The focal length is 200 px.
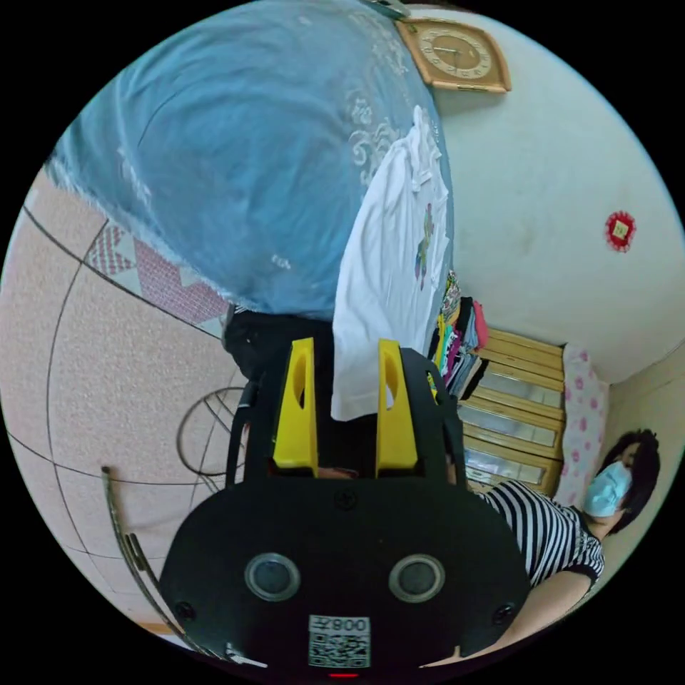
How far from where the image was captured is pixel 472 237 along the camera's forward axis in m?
1.19

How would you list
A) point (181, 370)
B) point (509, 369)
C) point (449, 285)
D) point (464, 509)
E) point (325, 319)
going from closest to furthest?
point (464, 509) < point (325, 319) < point (181, 370) < point (449, 285) < point (509, 369)

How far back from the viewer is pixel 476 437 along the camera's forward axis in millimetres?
1782

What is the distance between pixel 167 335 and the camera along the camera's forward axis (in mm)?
534

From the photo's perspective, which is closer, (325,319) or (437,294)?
(325,319)

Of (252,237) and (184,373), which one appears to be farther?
(184,373)

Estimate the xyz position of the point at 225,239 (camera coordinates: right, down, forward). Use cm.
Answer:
(-15.1, -13.6, 20.3)

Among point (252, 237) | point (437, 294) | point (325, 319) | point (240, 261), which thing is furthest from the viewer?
point (437, 294)

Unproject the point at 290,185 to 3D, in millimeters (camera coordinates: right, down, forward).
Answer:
(-50, -145, 139)

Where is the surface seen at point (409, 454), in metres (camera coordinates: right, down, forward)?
(0.022, 0.038, 0.063)

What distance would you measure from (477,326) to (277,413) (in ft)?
6.54

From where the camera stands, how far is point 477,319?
5.310 ft

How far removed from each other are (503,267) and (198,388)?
2.18m

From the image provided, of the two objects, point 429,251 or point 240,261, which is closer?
point 240,261

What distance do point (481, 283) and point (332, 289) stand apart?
1914 millimetres

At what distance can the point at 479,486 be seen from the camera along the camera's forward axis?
153.7cm

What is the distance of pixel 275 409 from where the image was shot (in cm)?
7.7

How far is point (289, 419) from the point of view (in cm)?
7.4

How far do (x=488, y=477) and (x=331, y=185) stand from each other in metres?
2.60

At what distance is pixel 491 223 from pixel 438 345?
3.132 feet

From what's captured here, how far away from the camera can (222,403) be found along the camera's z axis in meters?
0.81

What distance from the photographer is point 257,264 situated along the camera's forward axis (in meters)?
0.24

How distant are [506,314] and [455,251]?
103.0 centimetres
